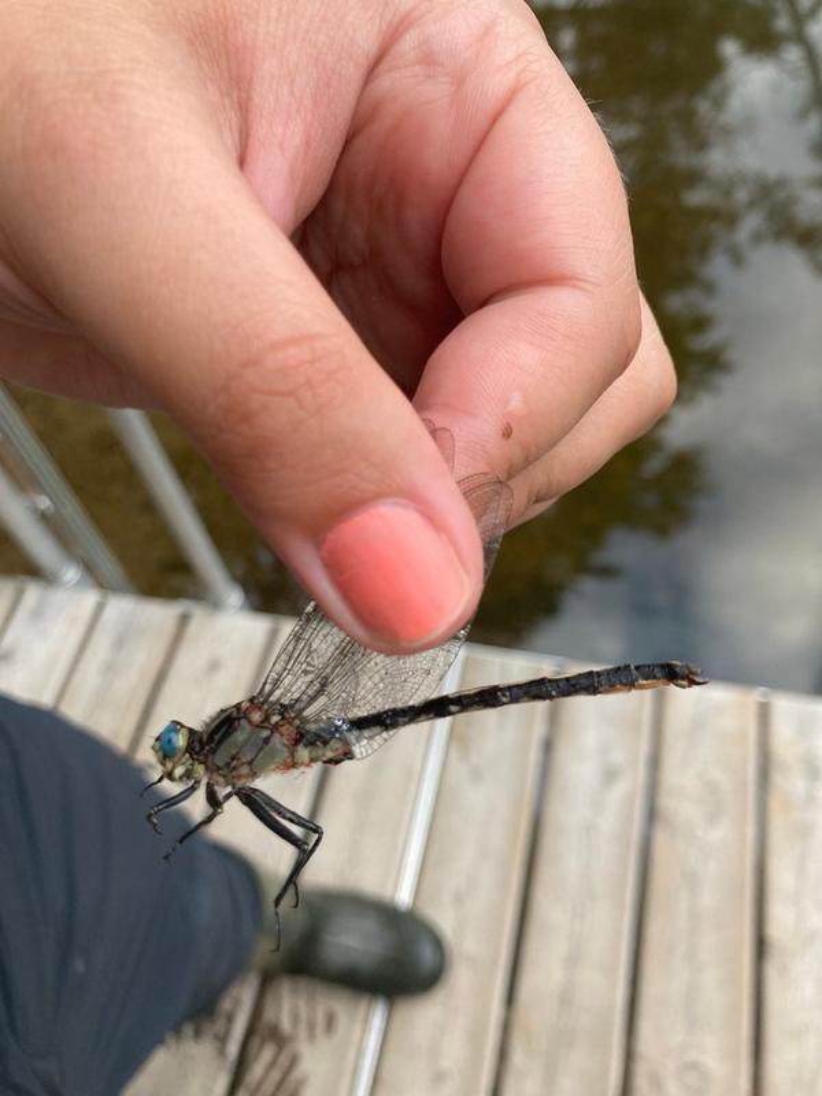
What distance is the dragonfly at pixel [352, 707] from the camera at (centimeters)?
13.9
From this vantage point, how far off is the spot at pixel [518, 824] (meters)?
0.206
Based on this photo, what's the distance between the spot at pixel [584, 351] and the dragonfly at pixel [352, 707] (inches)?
1.6
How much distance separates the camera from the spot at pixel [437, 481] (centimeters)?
10.5
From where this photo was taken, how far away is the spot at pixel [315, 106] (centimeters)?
12.2
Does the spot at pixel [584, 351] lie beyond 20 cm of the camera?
No.
